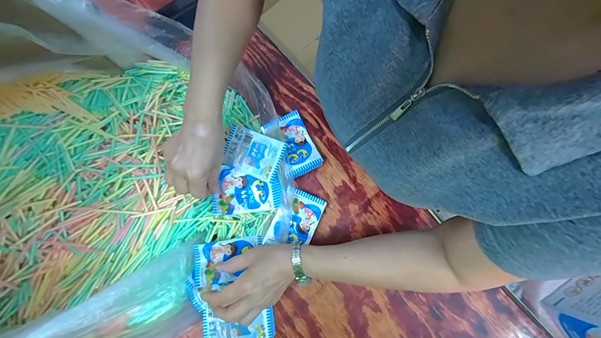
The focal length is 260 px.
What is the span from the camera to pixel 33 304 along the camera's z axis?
1.153 feet

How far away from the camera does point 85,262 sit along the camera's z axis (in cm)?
36.4

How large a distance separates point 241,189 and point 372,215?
231mm

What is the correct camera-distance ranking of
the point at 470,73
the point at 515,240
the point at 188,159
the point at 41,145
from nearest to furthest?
the point at 470,73
the point at 515,240
the point at 188,159
the point at 41,145

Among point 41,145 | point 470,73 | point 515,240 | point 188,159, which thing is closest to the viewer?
point 470,73

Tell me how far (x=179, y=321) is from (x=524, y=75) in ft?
1.582

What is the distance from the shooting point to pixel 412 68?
0.214 meters

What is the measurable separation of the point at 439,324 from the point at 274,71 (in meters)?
0.532

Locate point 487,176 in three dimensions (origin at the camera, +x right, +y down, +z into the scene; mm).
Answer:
(147, 6, 206)

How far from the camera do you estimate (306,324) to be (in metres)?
0.428

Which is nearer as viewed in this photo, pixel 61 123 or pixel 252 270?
pixel 252 270

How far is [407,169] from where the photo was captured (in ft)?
0.804

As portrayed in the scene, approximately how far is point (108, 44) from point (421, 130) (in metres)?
0.434

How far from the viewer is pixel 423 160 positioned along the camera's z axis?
23.0 cm

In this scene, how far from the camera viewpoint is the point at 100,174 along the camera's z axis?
0.397 meters

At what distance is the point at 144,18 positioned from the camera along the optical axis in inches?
14.66

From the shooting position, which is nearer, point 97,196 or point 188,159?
point 188,159

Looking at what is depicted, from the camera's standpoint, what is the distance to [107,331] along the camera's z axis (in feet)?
1.116

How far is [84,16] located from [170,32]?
10.1 centimetres

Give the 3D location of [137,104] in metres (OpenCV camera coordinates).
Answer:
(-0.277, -0.110, 0.447)

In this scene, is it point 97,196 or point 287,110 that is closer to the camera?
point 97,196

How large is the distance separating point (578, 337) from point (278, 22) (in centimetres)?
109.1

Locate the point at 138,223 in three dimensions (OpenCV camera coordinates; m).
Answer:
(-0.242, 0.081, 0.393)
